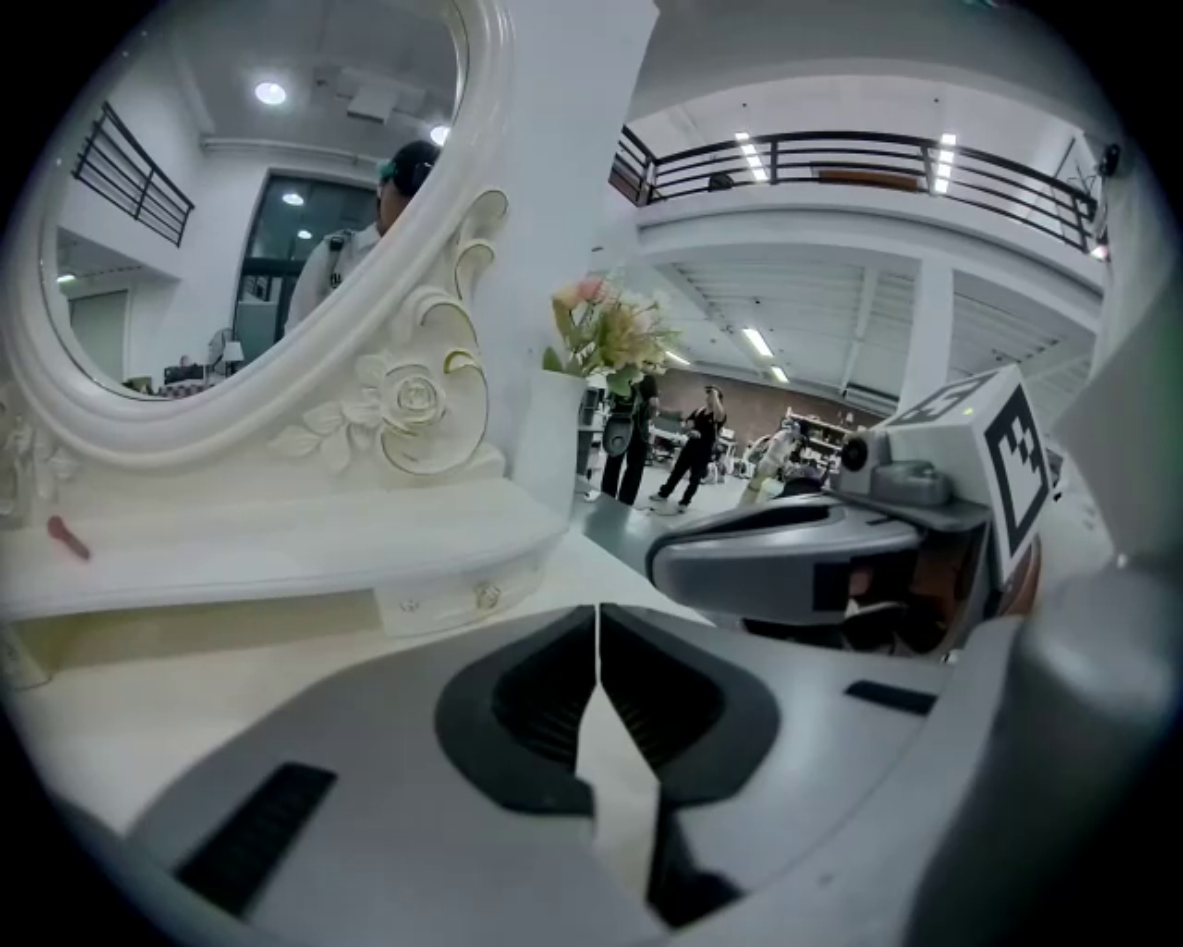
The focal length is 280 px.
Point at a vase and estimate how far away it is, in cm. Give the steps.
Pixel: (544, 459)
Opposite edges: (519, 440), (576, 447)
Size in pixels = √((576 - 519)² + (447 - 440)²) = 57 px
Real size ≈ 7.4 cm
Depth = focal length × real size / size in pixels = 280 × 7.4 / 57 = 36.4 cm
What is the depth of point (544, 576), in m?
0.332
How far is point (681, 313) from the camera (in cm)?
342.3
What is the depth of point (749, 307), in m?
2.963
